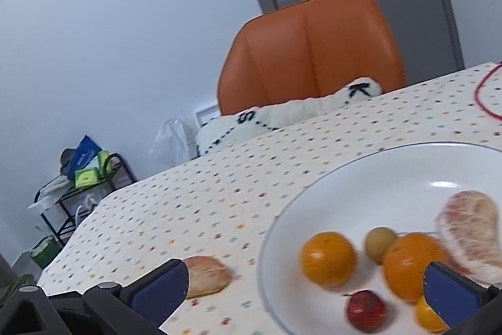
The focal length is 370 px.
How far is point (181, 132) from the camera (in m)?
1.62
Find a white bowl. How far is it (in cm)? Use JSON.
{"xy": [398, 188], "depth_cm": 30.5}
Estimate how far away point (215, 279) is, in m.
0.29
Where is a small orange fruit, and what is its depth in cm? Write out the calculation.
Position in the image: (327, 257)
Opposite edges: (308, 240), (348, 279)
Size in the image = √((348 − 308)² + (279 − 240)²) = 56 px
True size ≈ 3.8 cm
Depth = focal length × true size ÷ size in the image = 370 × 3.8 ÷ 56 = 25.1 cm
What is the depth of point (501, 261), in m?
0.20
